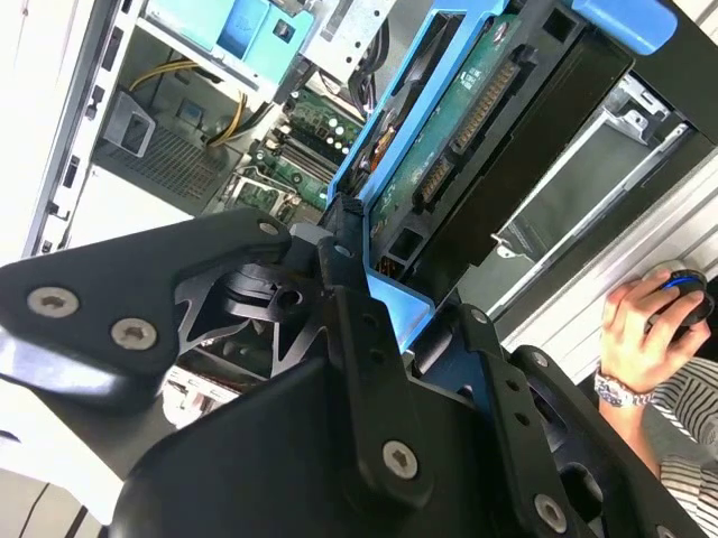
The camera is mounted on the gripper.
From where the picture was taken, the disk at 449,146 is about 12.1 centimetres away.
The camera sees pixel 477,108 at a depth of 11.5 centimetres.
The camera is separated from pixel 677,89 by 26.5 centimetres.
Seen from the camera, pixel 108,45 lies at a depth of 26.1 centimetres.
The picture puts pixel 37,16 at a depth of 40.5 centimetres.
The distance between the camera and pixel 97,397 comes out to 6.2 centimetres.
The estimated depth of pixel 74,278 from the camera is 7.0 centimetres.
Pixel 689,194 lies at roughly 48.3 centimetres from the camera.
